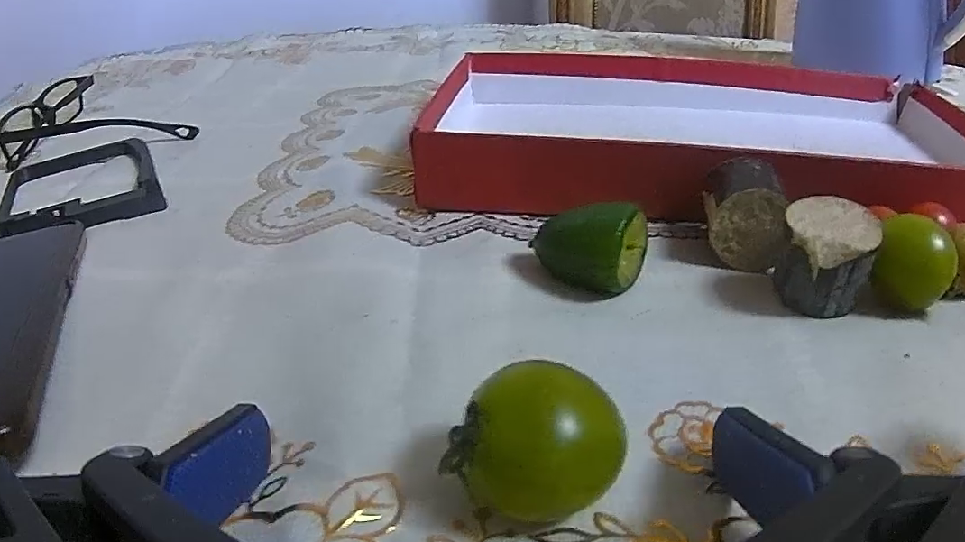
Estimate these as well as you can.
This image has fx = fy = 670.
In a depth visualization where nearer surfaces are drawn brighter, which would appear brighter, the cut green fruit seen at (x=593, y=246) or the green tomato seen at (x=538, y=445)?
the green tomato

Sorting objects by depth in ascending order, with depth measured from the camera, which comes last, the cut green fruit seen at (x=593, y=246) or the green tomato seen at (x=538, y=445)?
the cut green fruit

